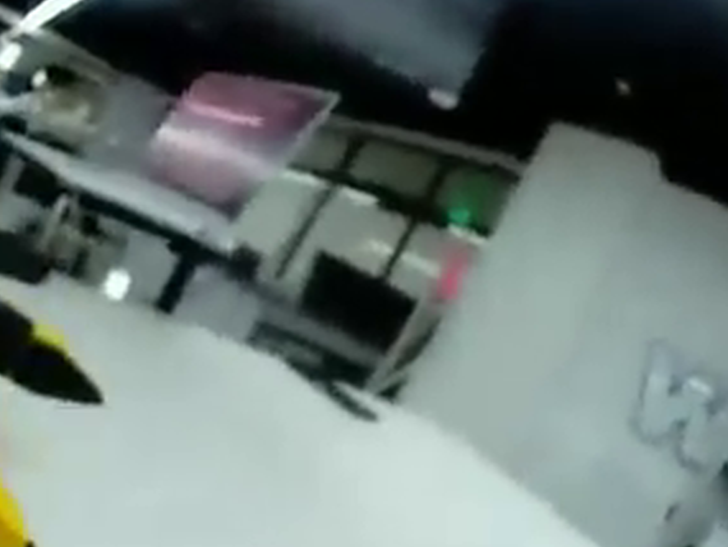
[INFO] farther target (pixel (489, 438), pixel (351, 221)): Pixel (351, 221)
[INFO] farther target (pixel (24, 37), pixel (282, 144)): Pixel (24, 37)
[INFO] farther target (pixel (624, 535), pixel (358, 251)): Pixel (358, 251)
